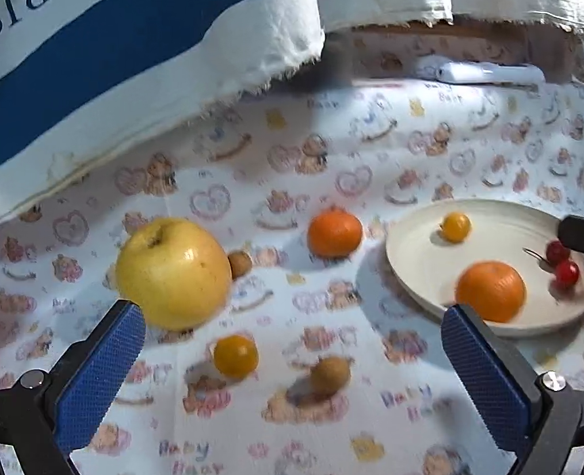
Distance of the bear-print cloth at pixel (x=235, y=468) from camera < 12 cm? No
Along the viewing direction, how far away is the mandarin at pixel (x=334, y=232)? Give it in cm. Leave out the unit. 30.1
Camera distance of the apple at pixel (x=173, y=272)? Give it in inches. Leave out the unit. 8.7
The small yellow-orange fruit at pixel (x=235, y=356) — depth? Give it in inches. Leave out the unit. 8.1
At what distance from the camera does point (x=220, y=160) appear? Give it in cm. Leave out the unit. 28.1
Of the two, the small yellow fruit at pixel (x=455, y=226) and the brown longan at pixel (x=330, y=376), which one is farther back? small yellow fruit
